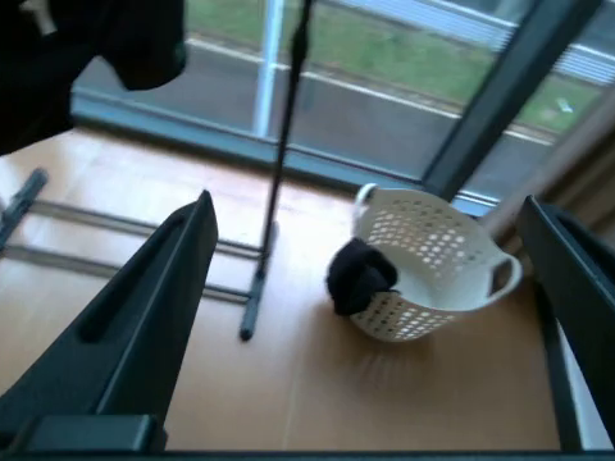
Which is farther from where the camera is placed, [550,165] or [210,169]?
[210,169]

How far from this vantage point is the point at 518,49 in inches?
37.91

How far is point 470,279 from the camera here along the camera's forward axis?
1.105 meters

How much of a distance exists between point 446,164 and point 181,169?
2.750 ft

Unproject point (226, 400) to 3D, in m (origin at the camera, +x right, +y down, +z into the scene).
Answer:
(-0.208, 0.440, 1.095)

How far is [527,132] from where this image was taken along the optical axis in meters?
1.192

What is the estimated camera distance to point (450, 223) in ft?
3.831

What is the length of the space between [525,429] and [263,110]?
1279mm

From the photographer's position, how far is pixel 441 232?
120.6 centimetres

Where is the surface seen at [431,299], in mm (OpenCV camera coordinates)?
(374, 205, 1225)

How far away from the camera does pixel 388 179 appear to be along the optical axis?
1462 mm

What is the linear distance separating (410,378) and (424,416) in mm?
110

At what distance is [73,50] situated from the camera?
2.073 feet

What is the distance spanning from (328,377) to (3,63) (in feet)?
3.204

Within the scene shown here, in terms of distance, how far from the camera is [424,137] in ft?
4.493

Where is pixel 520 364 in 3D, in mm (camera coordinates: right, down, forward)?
(687, 430, 1283)

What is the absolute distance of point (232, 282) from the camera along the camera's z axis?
3.979ft

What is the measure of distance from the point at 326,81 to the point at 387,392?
3.002 ft

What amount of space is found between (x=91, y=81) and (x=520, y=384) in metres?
1.648
